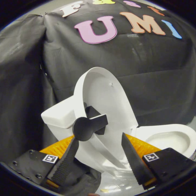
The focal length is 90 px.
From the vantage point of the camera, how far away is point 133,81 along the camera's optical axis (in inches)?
23.74

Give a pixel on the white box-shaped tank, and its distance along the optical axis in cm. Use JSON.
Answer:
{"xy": [58, 115], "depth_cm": 18.5}

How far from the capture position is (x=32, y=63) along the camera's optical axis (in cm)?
40.8

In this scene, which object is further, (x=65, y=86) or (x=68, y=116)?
(x=65, y=86)

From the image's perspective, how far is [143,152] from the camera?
0.253 feet

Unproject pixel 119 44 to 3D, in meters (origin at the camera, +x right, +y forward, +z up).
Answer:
(0.145, 0.512, 0.438)

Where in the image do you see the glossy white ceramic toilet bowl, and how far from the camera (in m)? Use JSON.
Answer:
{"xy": [171, 139], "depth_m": 0.324}

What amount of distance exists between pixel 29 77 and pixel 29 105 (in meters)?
0.19

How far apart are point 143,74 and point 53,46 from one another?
739 mm

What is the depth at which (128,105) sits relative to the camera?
457 millimetres

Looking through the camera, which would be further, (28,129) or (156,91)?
(156,91)

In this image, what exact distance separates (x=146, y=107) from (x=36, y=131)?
0.79 m

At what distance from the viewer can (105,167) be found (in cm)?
26.3

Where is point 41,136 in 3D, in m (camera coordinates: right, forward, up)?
(-0.309, 0.363, -0.229)

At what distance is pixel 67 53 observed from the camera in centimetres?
54.7

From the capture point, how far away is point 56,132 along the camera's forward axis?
22.6 cm

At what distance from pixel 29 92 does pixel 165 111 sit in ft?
3.42

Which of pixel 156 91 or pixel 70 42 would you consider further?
pixel 156 91

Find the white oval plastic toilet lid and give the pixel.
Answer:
(106, 100)

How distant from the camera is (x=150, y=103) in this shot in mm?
640

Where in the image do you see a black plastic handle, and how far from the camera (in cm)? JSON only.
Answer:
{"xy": [88, 126], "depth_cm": 13.9}
